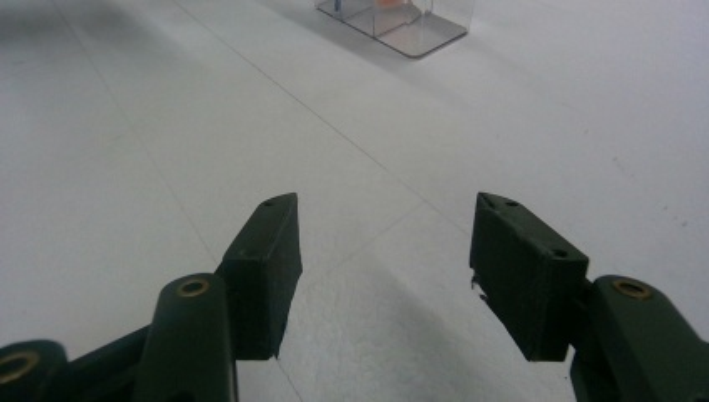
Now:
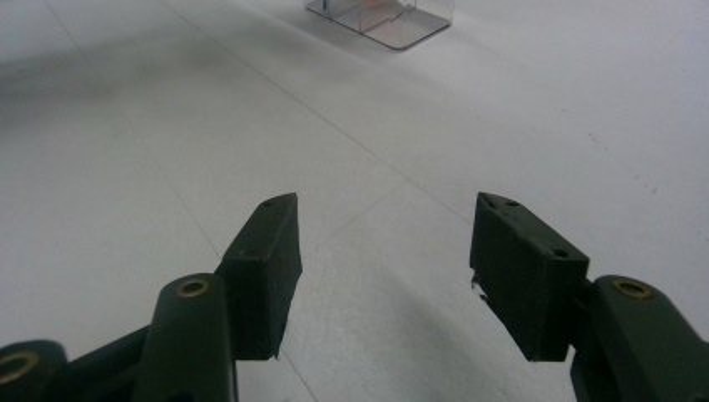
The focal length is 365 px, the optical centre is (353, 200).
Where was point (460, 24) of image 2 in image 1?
[477, 32]
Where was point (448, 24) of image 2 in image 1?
[465, 32]
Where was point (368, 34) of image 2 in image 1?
[382, 39]
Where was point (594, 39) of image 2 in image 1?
[618, 53]
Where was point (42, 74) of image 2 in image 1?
[43, 69]
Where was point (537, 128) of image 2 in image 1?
[558, 148]
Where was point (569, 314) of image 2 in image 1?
on the gripper
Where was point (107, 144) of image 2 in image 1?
[107, 148]
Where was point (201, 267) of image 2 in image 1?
hidden
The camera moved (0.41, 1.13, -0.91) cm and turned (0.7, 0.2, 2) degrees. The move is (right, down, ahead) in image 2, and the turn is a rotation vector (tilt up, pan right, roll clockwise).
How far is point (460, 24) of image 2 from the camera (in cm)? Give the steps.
In image 1: (477, 32)
Lens distortion: small
Corrected for the turn = (477, 32) rotated by (-0.7, -0.2, -2) degrees = (469, 33)
Shift in x = 469 - 460 = 9 px, too small to triangulate
Depth by eye ~ 27.6 cm
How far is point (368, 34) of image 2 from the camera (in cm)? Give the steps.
In image 1: (382, 39)
Lens distortion: small
Corrected for the turn = (382, 39) rotated by (-0.7, -0.2, -2) degrees = (375, 43)
Shift in y = 43 - 34 = 9 px, too small to triangulate
Depth by eye ~ 27.8 cm
